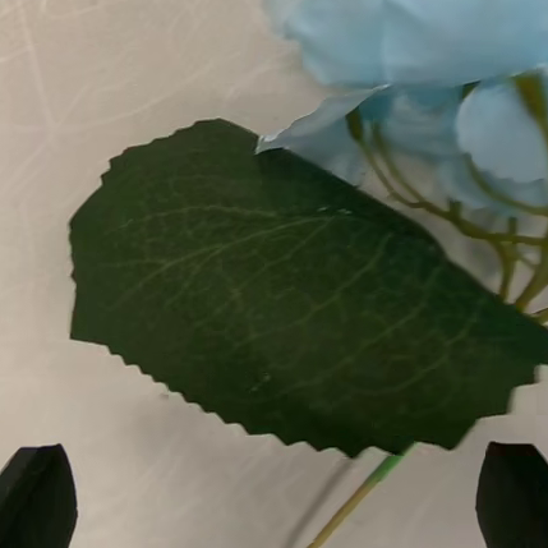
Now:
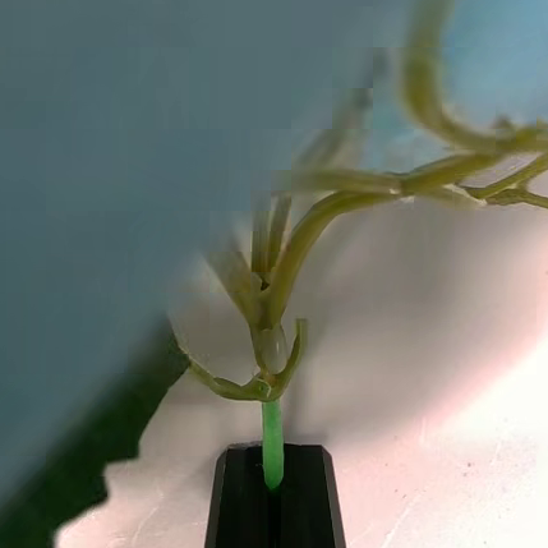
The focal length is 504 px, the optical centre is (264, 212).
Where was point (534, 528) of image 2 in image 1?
out of view
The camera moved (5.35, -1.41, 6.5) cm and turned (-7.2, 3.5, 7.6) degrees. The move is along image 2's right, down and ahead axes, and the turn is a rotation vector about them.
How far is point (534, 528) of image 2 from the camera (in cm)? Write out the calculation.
Same point in image 1: out of view, so can't triangulate
Depth ≈ 11.7 cm
